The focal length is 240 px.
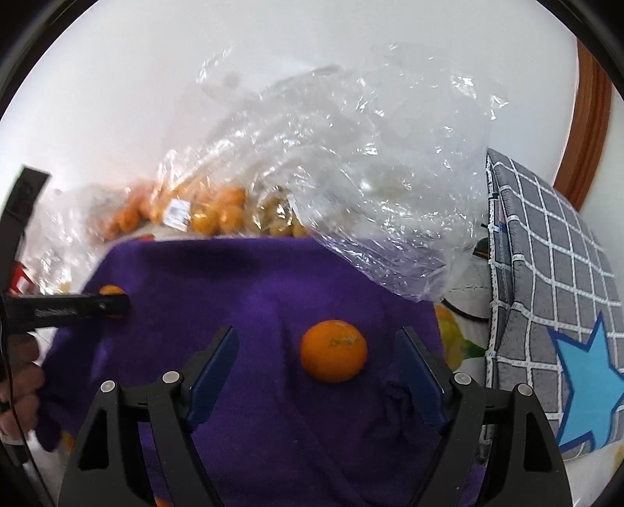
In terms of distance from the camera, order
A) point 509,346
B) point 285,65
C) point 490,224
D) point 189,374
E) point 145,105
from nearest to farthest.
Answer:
point 189,374, point 509,346, point 490,224, point 285,65, point 145,105

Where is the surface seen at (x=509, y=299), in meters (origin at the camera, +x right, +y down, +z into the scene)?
(0.155, 0.028, 0.146)

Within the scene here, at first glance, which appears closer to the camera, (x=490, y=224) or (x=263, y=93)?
(x=490, y=224)

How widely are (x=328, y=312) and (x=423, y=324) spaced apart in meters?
0.072

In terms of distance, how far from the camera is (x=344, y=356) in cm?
13.2

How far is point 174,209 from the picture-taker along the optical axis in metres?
0.276

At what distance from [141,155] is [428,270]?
0.464 m

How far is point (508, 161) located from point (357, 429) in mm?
322

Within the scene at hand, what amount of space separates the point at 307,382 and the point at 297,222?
15.2cm

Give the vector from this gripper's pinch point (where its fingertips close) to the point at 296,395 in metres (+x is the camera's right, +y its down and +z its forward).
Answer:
(-0.014, 0.047, 0.009)

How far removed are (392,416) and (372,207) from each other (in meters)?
0.162

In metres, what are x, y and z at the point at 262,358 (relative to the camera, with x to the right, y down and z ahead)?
(-0.039, 0.066, 0.158)

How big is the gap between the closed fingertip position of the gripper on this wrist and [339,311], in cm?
5.3

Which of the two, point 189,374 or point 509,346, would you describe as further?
point 509,346

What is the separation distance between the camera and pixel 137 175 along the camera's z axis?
33.3 cm

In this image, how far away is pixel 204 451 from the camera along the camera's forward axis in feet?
0.355

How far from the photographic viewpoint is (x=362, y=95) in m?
0.180

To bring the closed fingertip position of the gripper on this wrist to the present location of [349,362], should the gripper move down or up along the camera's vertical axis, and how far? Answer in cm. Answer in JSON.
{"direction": "down", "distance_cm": 2.0}

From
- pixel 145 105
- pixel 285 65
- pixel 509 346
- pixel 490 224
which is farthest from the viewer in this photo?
pixel 145 105

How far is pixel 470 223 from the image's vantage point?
158mm

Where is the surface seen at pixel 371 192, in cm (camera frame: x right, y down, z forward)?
(4.8, -6.4, 20.0)

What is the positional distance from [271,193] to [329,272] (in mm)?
115

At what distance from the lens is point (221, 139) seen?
27.0cm

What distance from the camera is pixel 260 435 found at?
4.72 inches

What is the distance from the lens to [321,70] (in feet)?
0.733

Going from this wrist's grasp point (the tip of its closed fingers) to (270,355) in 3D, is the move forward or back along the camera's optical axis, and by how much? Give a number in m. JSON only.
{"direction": "forward", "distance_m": 0.030}
